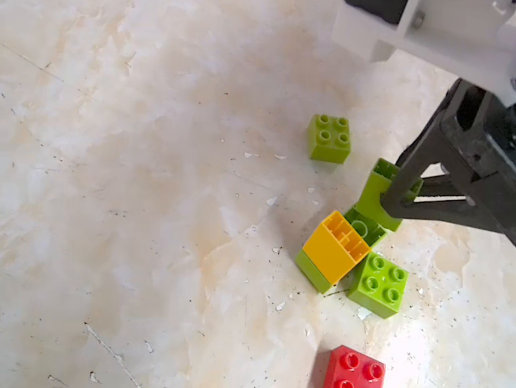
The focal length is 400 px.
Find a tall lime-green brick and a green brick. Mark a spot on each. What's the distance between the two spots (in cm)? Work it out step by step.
Tall lime-green brick: at (329, 129), depth: about 33.9 cm
Green brick: at (381, 282), depth: about 28.3 cm
Offset in the image plane: about 11.3 cm
Depth offset = 33.9 - 28.3 = 5.6 cm
Total distance = sqrt(offset in the image plane^2 + depth offset^2) = sqrt(11.3^2 + 5.6^2) = 12.6 cm
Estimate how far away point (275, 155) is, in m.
0.339
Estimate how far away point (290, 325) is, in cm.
27.6
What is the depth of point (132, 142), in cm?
31.6
